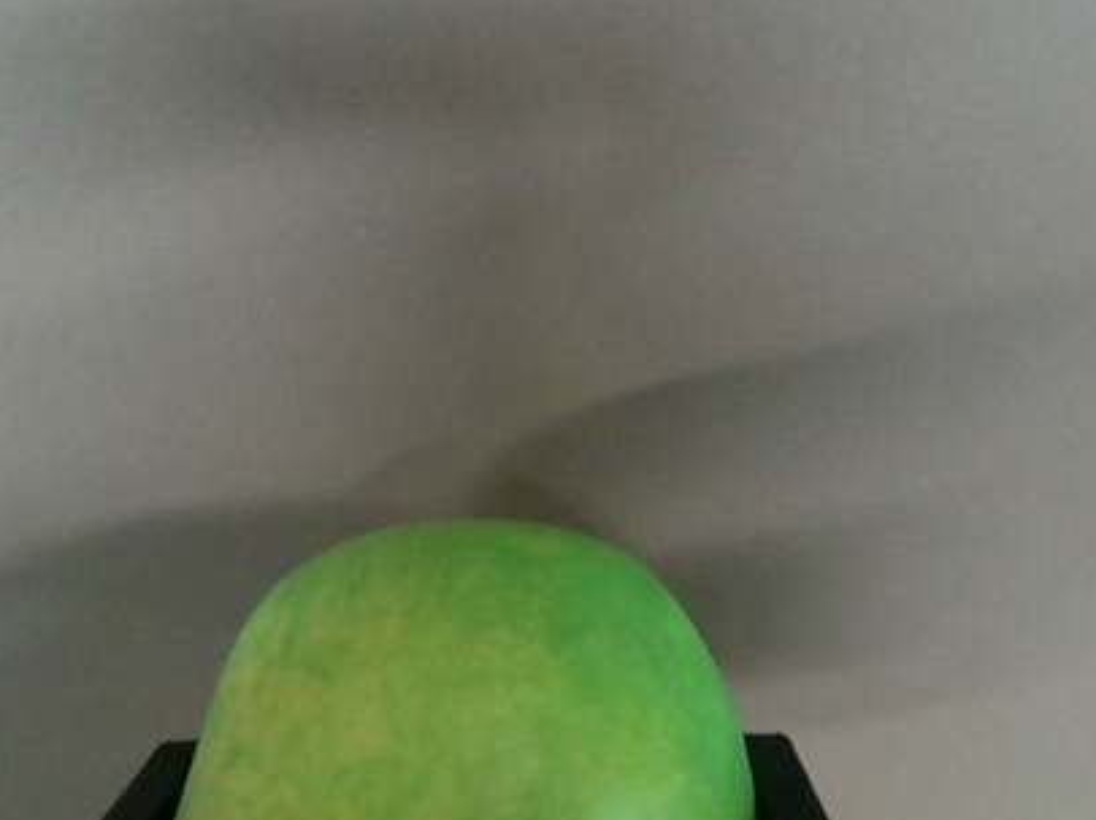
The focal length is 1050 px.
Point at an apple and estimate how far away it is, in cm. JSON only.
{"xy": [469, 802], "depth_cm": 11.4}
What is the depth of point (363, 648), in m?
0.126
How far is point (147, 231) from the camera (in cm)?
15.9
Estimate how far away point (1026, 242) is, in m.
0.161
